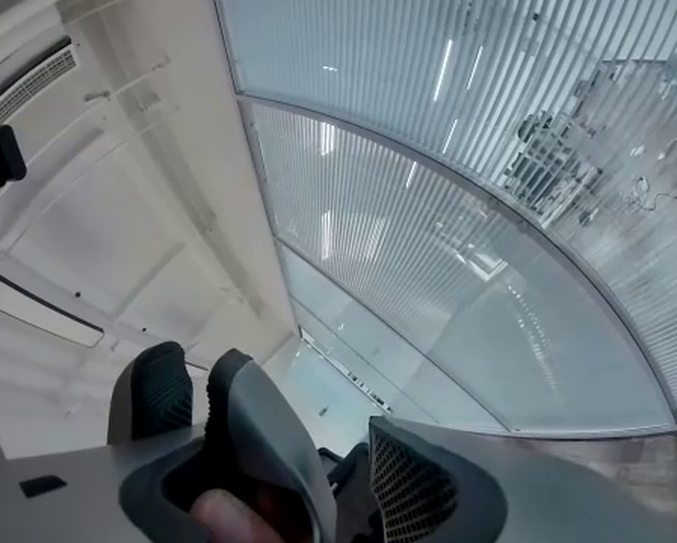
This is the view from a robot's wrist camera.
Q1. Is the surface at x=121, y=259 more distant from the camera than 410 cm?
A1. no

Q2. What's the range from the camera to the surface at x=290, y=174? Use centimetres.
A2. 122

Q3. Tell me the distance from the viewpoint to the surface at x=337, y=132. Use centimetres.
A3. 83

Q4. Which is further into the scene, the surface at x=174, y=168 or the surface at x=410, y=265?
A4. surface at x=174, y=168

Q5. Measure the surface at x=233, y=220 to the surface at x=121, y=259, straight line. Use centimetres.
A5. 130

Q6. Does the camera see the surface at x=345, y=360 from a shorter distance than the surface at x=233, y=220?
A6. no

Q7. Kindly provide the distance between the surface at x=337, y=132 and the surface at x=345, y=360. Use centimetres.
A7. 318

